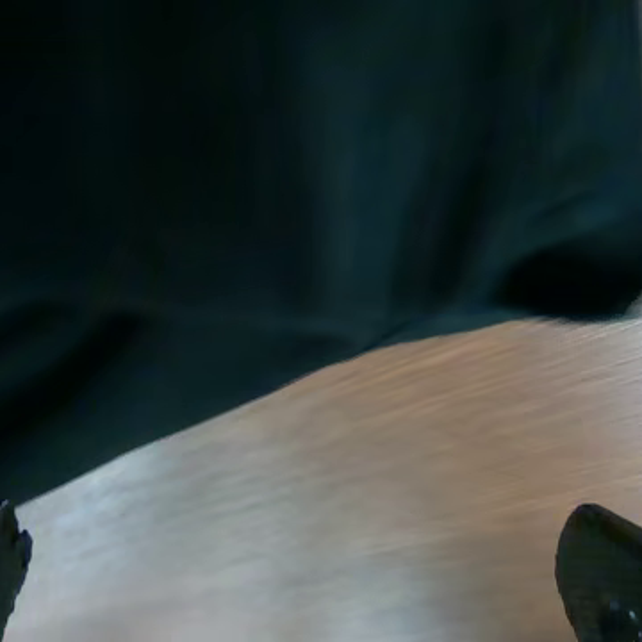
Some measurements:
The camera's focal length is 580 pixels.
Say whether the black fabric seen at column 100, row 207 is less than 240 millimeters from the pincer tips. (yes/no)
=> Yes
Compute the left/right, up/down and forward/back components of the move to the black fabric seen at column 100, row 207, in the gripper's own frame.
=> 56 millimeters left, 31 millimeters up, 94 millimeters forward
